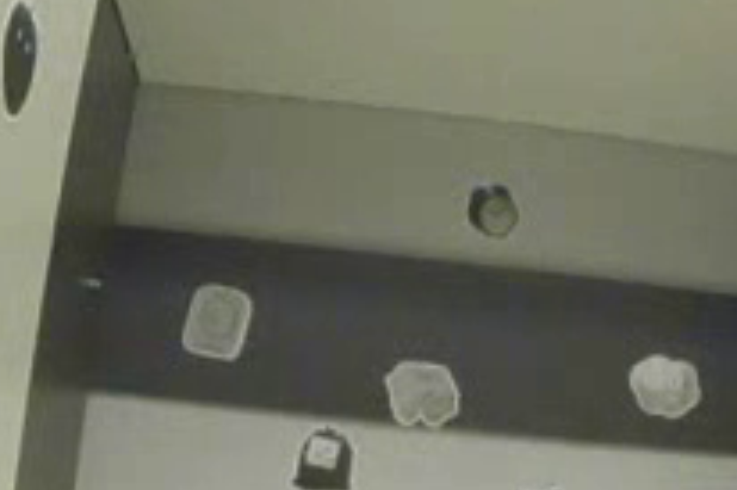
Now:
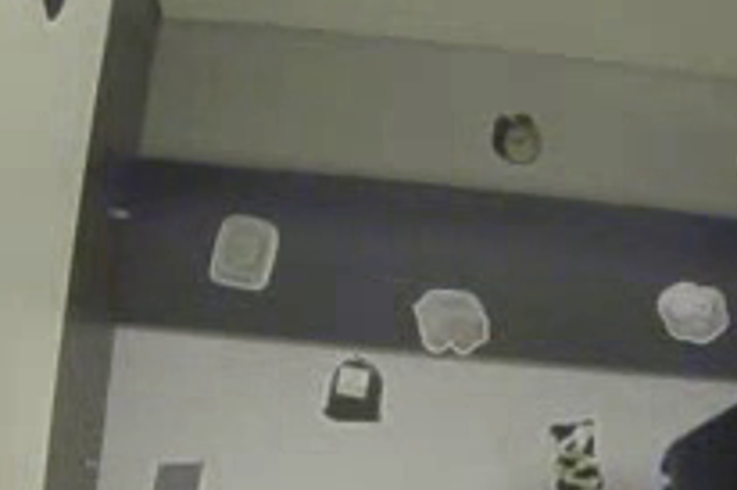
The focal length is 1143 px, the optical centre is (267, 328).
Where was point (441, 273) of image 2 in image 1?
[414, 345]
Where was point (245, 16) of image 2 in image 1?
[223, 82]
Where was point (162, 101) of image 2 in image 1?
[139, 169]
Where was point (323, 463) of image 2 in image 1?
out of view
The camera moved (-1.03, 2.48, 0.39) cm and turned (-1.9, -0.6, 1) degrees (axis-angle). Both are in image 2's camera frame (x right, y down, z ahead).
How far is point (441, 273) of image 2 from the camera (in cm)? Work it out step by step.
Match in image 1: (414, 345)
Lens distortion: too large to triangulate
Estimated depth ≈ 72.7 cm
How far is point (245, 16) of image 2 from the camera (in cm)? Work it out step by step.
Match in image 1: (223, 82)
Lens distortion: too large to triangulate
Estimated depth ≈ 73.8 cm
